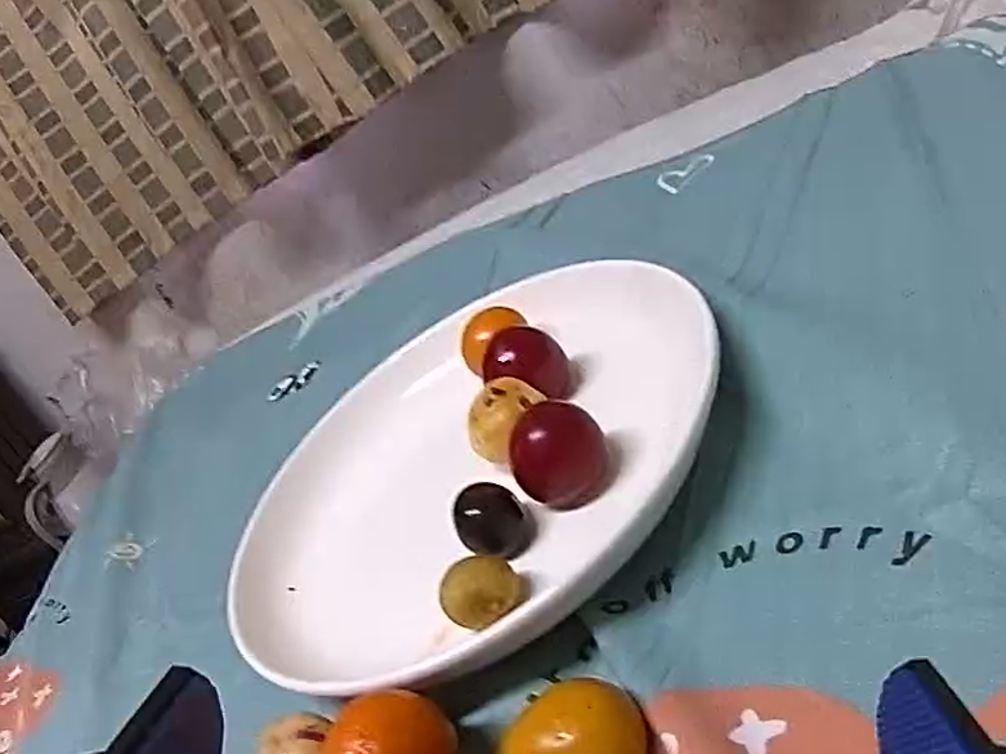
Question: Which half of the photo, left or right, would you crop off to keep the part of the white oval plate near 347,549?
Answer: right

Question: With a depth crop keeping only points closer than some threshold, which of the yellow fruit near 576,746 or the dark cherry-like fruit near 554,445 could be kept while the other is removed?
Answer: the yellow fruit

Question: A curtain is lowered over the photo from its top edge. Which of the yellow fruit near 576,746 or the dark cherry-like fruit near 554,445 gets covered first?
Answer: the dark cherry-like fruit

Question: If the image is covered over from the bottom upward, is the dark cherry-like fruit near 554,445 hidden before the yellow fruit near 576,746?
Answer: no

